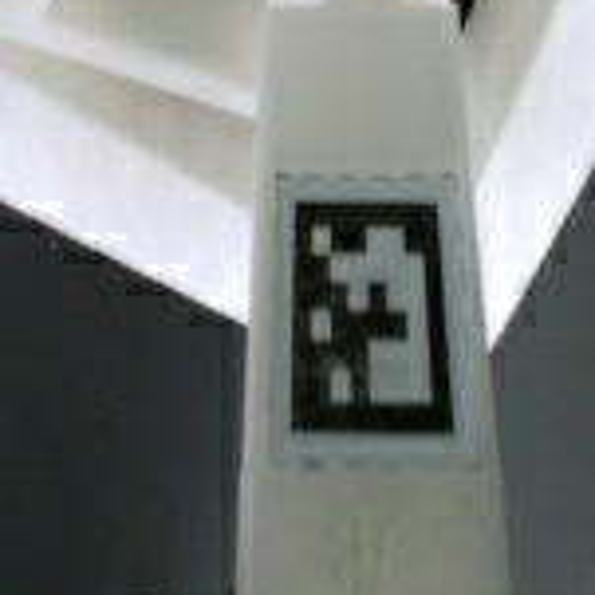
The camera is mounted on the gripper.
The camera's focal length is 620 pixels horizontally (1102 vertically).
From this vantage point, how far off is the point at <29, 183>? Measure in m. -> 0.131 meters, roughly.
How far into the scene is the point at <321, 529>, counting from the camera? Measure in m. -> Depth: 0.068 meters.
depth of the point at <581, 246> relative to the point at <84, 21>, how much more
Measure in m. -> Close to 0.054 meters.
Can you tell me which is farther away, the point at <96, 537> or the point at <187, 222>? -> I think the point at <96, 537>.
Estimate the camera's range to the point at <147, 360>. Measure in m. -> About 0.199 meters.
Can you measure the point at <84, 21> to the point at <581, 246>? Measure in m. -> Somewhere around 0.133 meters.
